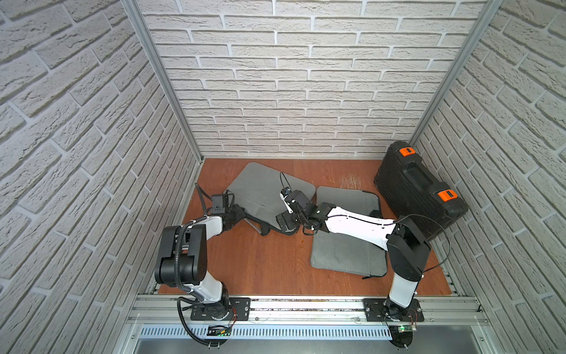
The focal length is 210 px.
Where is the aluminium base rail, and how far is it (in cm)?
(266, 310), 76.5 cm
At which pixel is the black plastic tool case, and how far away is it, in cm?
(404, 183), 87.7 cm
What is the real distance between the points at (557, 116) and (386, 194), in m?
0.575
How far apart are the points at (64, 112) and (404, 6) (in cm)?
103.7
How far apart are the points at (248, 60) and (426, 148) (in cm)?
93.7
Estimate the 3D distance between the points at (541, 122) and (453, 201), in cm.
29.7
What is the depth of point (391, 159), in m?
0.924
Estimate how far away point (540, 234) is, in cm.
57.4
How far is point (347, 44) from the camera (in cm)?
81.3
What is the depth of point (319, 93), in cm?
97.2
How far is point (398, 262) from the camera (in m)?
0.479
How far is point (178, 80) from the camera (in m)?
0.922
